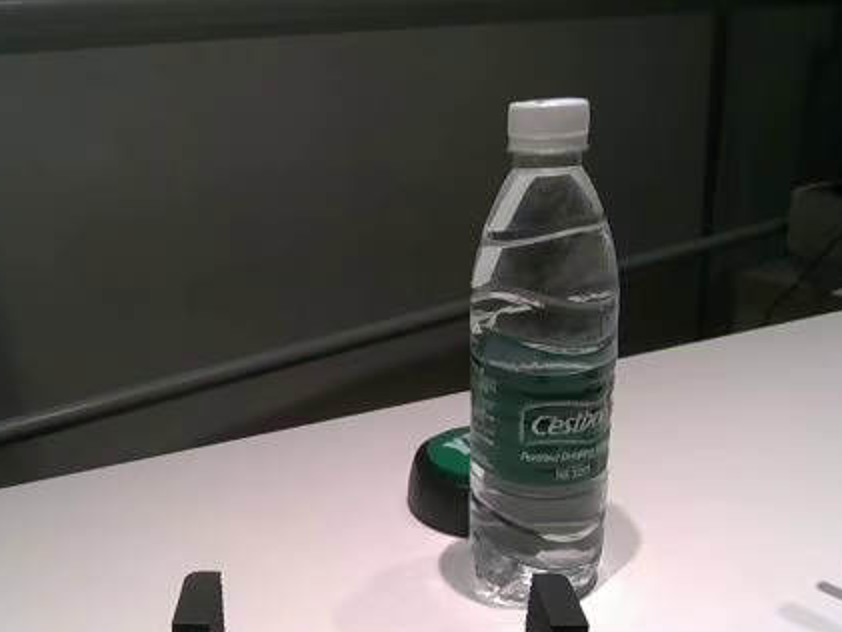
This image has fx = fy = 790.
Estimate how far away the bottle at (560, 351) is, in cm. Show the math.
Physical size ≈ 6.0 cm
Edge pixels: (473, 351), (615, 351)
Size in the image = 615 − 473 = 142 px
Distance = focal length × physical size ÷ size in the image = 790 × 6.0 ÷ 142 = 33.4 cm
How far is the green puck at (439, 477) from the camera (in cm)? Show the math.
Physical size ≈ 5.7 cm
Edge pixels: (439, 435), (439, 531)
Size in the image = 531 − 435 = 96 px
Distance = focal length × physical size ÷ size in the image = 790 × 5.7 ÷ 96 = 46.9 cm
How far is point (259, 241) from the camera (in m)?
1.013
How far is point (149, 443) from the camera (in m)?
1.040
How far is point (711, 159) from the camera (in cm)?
138.7
